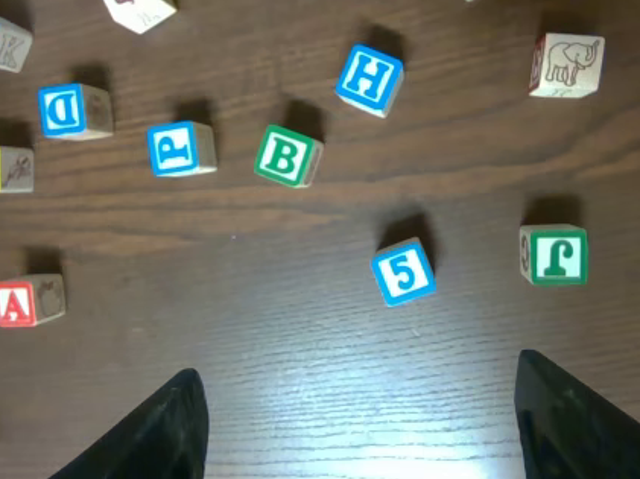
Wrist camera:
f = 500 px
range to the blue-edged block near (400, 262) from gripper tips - 191 mm
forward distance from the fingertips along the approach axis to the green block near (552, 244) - 171 mm
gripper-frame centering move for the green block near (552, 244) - right by 112 mm, down by 53 mm
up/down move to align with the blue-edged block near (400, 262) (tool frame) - down by 68 mm
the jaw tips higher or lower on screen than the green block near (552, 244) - lower
